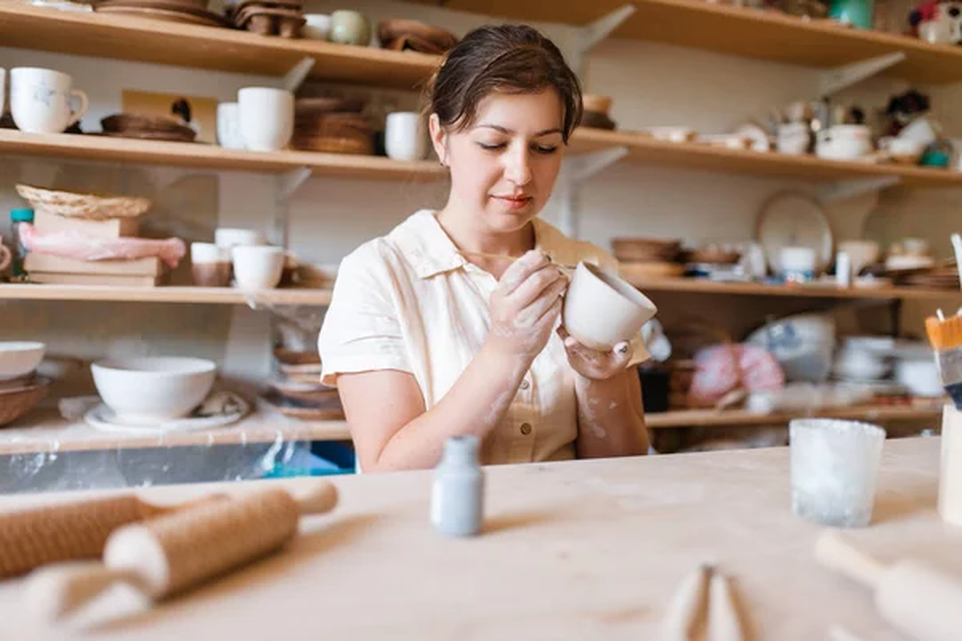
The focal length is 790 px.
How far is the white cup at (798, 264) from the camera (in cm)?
269.9
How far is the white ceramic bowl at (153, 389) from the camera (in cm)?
186.3
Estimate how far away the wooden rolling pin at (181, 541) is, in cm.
52.0
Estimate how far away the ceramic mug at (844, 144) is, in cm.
267.4
